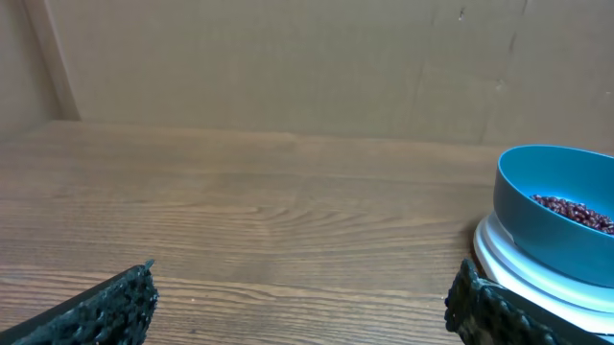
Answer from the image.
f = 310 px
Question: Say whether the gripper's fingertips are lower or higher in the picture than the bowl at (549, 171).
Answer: lower

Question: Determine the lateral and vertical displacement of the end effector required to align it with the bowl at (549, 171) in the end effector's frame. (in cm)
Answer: 28.0 cm right; 8.3 cm down

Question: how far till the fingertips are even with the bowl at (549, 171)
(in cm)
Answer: 25.4 cm

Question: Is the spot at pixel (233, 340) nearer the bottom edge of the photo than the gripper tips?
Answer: yes

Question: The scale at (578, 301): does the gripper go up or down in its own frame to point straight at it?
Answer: down

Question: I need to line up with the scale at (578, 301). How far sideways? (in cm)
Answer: 22.8 cm right

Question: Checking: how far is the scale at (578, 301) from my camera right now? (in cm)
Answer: 25.9 cm

